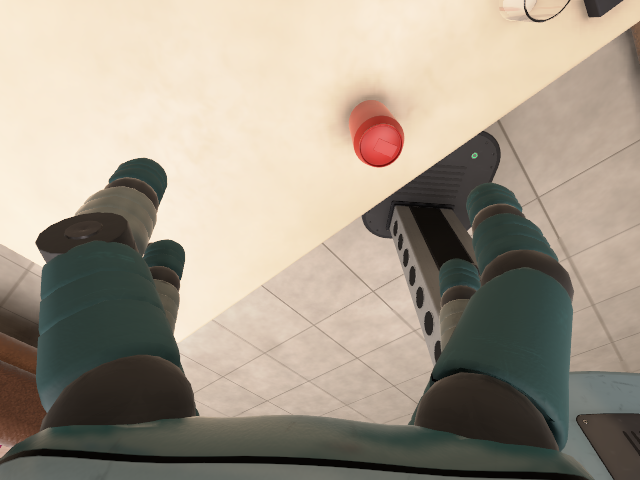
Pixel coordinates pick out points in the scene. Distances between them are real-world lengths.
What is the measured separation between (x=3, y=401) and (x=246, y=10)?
79.75 inches

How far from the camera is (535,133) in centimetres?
118.9

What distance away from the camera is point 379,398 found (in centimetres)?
235.5

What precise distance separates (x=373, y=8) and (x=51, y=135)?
48.9 centimetres

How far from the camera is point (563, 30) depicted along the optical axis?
366 millimetres

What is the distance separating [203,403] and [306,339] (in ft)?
3.960

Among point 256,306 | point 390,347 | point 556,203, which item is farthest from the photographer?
point 390,347

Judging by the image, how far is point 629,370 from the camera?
2.085 meters

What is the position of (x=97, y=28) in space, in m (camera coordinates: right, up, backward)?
(-0.276, 0.262, -0.373)

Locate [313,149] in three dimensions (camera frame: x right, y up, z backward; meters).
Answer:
(-0.010, 0.137, -0.454)

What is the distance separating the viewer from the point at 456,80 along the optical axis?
0.398 metres

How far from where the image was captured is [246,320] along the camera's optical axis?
185.6 cm

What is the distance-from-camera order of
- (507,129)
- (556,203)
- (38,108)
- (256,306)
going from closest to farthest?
(38,108)
(507,129)
(556,203)
(256,306)

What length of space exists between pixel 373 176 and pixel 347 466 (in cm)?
47.1

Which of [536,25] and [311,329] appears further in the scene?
[311,329]

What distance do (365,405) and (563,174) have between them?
82.12 inches

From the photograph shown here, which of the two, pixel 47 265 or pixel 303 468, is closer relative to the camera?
pixel 303 468

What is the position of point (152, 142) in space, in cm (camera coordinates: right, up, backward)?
(-25.2, 14.7, -45.3)

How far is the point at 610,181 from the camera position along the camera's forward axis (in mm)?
1298

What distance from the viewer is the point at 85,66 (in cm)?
39.7

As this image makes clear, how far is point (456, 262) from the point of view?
0.133 m

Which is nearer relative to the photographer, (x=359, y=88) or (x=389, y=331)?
(x=359, y=88)

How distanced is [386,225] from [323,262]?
522 mm
